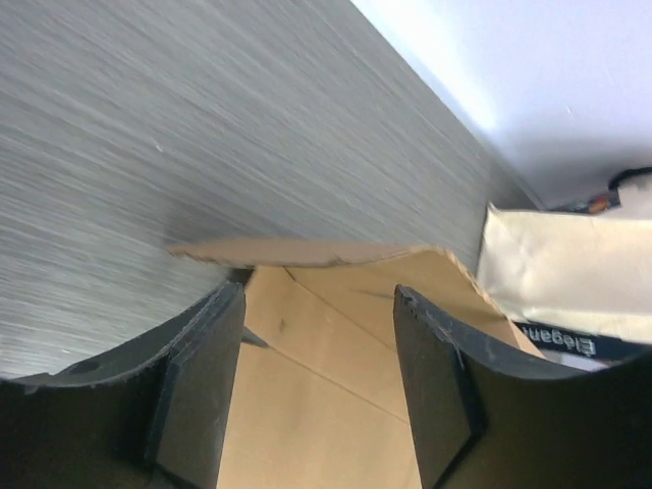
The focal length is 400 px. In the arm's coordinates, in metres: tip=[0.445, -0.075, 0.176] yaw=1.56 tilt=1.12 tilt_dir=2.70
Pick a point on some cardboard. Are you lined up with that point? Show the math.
Cardboard: at (318, 418)
Spot straight below the gripper: (165, 287)
Gap right in the image: about 0.141 m
Gap up in the image: about -0.117 m
Image right, in the arm's axes = (cos(yaw), sin(yaw)) = (cos(1.56), sin(1.56)) = (0.011, 1.000)
Image up, in the arm's axes = (-sin(yaw), cos(yaw)) = (-1.000, 0.011)
Move = gap right * image right + gap up * image up = 0.141 * (0.011, 1.000) + (-0.117) * (-1.000, 0.011) = (0.119, 0.140) m
Goal = tip + move = (0.445, -0.075) + (0.119, 0.140) = (0.564, 0.065) m
Distance to move = sqrt(0.119^2 + 0.140^2) = 0.184 m
Lined up (within 0.02 m)? 0.184 >= 0.02, so no
